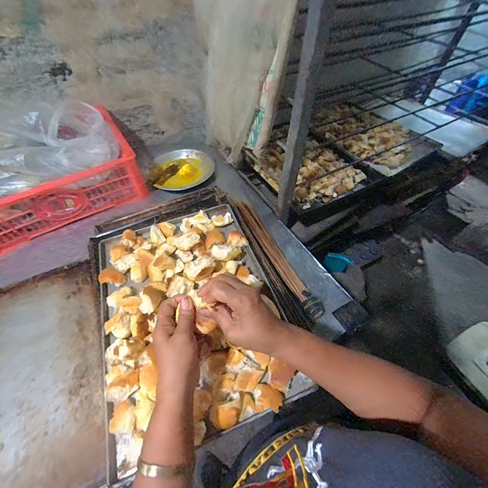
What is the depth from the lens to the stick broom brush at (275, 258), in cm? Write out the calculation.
Edge pixels: (234, 201), (320, 317)
Real size across the view ≈ 35.4 cm
Size in the image = sqrt((320 - 234)^2 + (317 - 201)^2) = 144 px
Focal length ≈ 240 px
Depth = focal length * real size / size in the image = 240 * 35.4 / 144 = 59.0 cm
